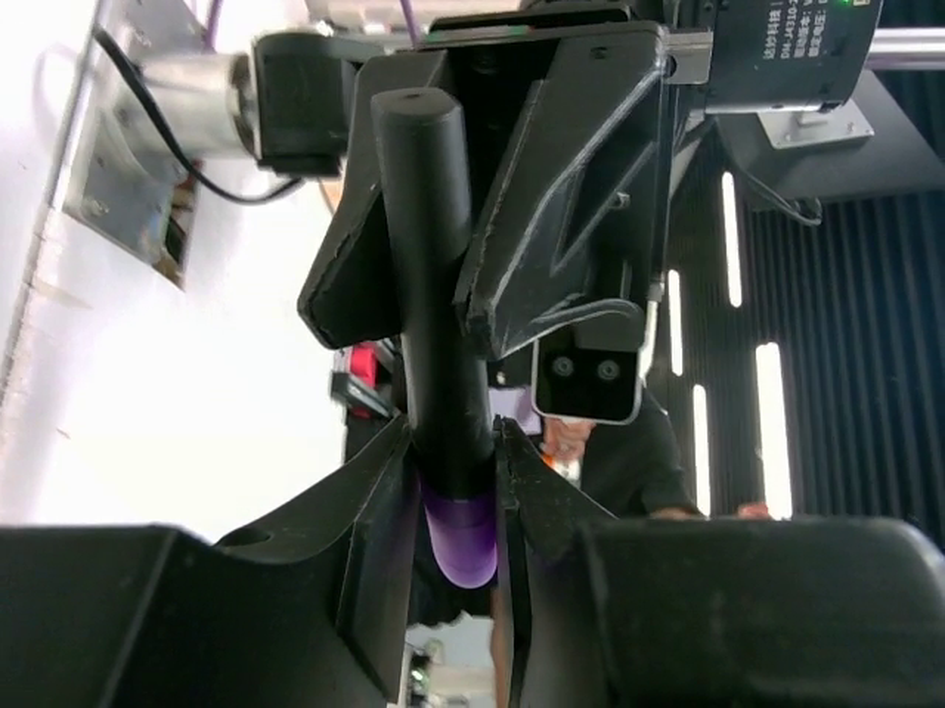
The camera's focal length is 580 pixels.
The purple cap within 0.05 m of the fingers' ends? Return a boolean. True
